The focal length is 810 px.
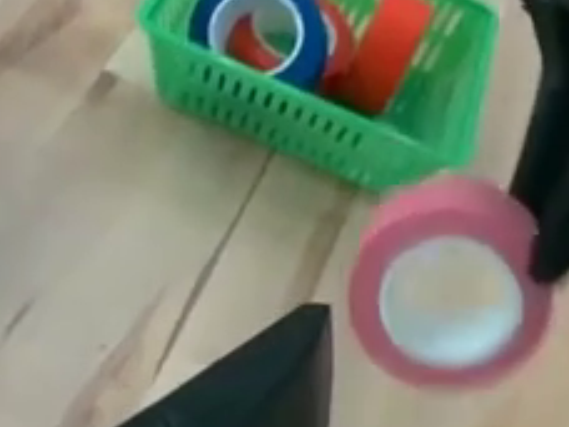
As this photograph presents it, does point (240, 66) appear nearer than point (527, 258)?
No

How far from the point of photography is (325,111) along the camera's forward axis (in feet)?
1.22

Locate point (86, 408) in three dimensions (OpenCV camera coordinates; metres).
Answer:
(-0.079, 0.079, 0.347)

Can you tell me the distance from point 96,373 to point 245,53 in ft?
0.54

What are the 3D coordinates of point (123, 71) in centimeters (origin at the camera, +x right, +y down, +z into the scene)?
(-8.1, -7.4, 43.7)

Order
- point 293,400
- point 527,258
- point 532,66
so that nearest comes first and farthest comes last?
1. point 293,400
2. point 527,258
3. point 532,66

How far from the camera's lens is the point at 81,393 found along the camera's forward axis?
13.83 inches

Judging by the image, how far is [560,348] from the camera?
42.2 cm

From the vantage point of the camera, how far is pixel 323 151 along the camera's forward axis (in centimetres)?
40.4

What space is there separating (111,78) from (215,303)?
13.2cm

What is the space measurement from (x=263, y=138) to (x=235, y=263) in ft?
0.22

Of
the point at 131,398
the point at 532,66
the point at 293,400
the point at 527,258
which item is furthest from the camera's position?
the point at 532,66

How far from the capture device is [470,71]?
41.3cm

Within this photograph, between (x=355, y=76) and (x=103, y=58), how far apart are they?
0.432 feet

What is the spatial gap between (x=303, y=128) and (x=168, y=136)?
74 millimetres

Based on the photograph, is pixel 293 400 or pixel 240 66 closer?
pixel 293 400

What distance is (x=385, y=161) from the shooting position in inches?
15.38

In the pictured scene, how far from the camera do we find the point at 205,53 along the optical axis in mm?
370

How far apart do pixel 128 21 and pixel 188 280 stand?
6.15 inches

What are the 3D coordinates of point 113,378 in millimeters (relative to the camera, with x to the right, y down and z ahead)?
(-70, 69, 358)

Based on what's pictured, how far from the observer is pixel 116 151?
0.41 m

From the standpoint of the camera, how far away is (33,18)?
43.9cm
